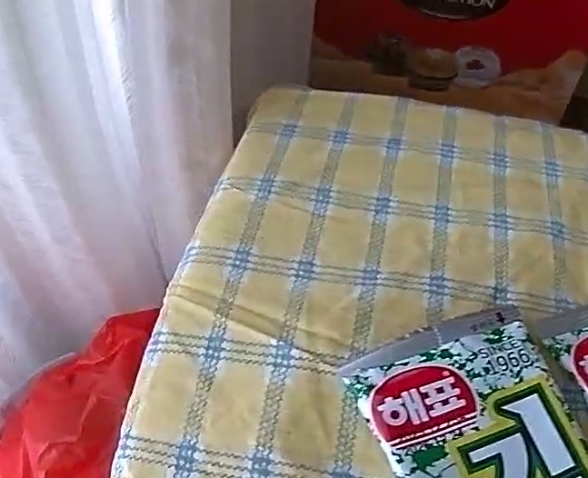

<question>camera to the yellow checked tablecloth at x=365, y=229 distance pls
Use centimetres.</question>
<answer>26</answer>
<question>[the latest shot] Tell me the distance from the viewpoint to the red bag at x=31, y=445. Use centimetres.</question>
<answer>30</answer>
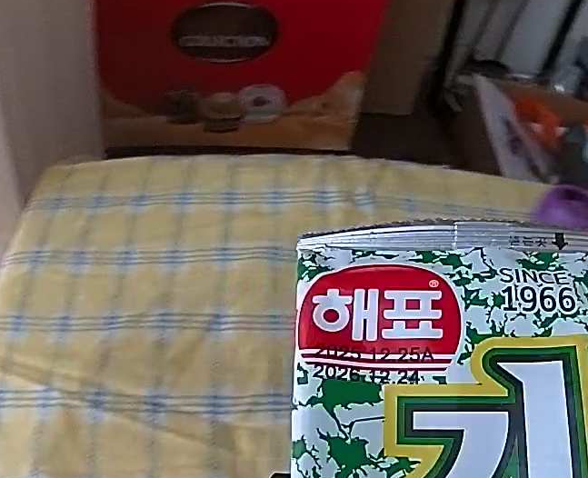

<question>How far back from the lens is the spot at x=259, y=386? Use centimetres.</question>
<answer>26</answer>
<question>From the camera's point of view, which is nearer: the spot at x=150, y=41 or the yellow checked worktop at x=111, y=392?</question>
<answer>yellow checked worktop at x=111, y=392</answer>
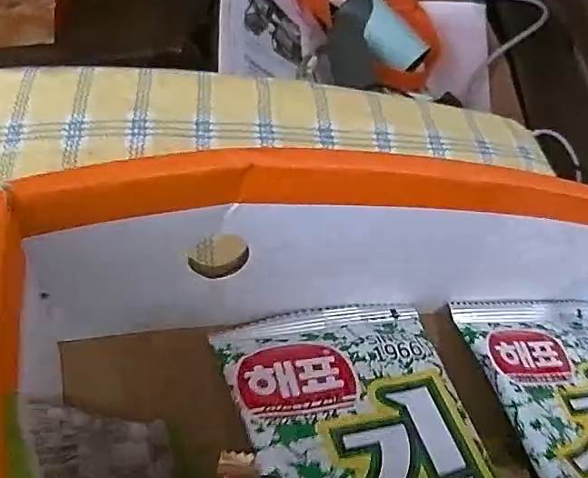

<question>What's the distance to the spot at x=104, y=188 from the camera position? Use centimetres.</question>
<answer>14</answer>
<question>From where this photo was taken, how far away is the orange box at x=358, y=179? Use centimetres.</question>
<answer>16</answer>
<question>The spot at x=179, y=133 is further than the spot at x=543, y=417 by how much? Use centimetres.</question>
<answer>7</answer>
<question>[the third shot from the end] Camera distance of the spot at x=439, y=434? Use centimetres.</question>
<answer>18</answer>
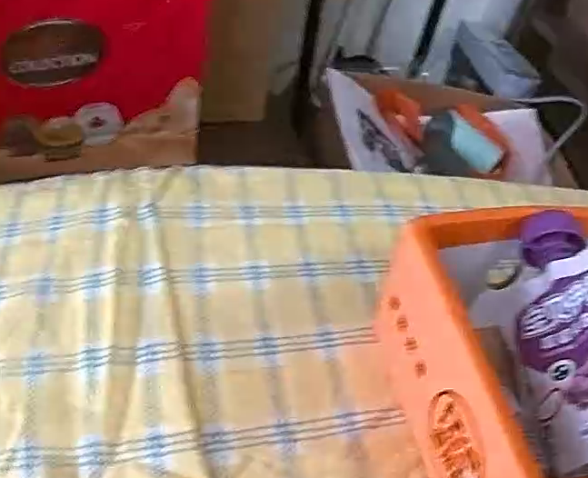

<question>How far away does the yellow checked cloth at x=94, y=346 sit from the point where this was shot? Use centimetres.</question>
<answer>25</answer>
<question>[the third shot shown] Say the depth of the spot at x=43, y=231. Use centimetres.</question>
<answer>14</answer>
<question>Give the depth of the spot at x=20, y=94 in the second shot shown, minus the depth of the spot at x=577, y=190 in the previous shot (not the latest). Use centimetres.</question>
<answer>17</answer>
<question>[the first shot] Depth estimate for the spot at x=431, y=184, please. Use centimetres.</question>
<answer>28</answer>
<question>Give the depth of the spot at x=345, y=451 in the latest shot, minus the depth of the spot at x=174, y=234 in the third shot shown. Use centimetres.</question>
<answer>6</answer>
